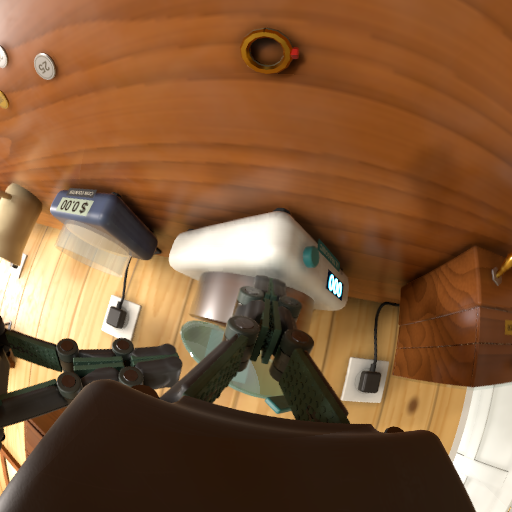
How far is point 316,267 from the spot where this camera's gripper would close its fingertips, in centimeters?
6.3

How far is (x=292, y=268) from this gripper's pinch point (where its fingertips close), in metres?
0.033

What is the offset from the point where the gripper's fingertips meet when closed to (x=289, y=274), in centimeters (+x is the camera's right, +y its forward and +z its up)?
(1.9, 1.6, 1.8)

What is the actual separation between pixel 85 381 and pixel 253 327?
10.6 centimetres

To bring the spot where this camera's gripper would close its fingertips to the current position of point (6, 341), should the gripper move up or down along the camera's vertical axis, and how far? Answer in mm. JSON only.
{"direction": "down", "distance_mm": 26}

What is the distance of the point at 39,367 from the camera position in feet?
1.229

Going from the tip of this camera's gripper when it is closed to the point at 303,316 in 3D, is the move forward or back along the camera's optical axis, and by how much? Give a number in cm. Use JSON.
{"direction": "forward", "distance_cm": 4.9}

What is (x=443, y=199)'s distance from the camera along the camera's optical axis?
122 mm

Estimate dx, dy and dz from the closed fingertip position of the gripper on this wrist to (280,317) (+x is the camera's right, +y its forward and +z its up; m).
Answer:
(0.006, -0.043, -0.001)

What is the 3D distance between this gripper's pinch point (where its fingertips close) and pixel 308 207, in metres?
0.081

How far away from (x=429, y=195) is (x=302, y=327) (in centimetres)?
16.0

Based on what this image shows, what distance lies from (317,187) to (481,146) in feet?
0.377

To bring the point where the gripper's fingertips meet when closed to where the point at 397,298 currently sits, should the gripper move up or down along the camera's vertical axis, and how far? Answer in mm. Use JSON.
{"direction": "down", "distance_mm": 41}

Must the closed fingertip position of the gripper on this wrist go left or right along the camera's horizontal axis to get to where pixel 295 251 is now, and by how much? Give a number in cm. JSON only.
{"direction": "right", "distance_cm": 2.3}

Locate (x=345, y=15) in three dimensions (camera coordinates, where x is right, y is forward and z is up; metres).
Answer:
(0.034, 0.049, 0.091)

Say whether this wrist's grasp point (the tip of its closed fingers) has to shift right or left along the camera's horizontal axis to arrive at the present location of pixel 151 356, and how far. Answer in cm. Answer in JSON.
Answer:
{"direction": "left", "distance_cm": 7.8}

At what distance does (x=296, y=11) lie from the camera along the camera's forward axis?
0.053 meters

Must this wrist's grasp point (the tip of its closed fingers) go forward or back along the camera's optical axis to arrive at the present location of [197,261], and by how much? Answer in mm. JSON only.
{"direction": "forward", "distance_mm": 58}

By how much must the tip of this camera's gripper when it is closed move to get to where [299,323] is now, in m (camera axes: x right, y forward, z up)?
(0.033, 0.044, -0.031)

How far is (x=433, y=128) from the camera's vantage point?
0.267 feet
